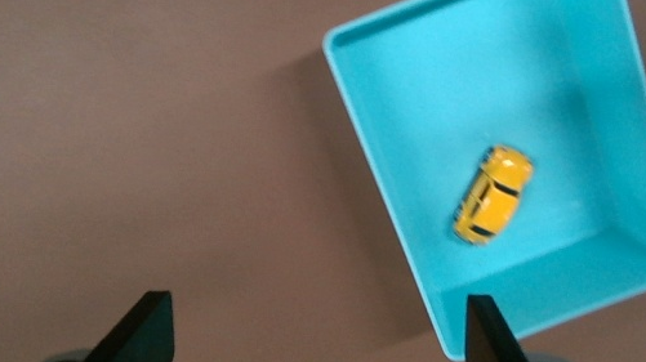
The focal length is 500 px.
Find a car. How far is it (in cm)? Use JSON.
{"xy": [494, 193], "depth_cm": 50.1}
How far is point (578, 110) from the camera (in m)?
0.524
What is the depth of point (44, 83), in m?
0.486
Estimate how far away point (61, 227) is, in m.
0.515
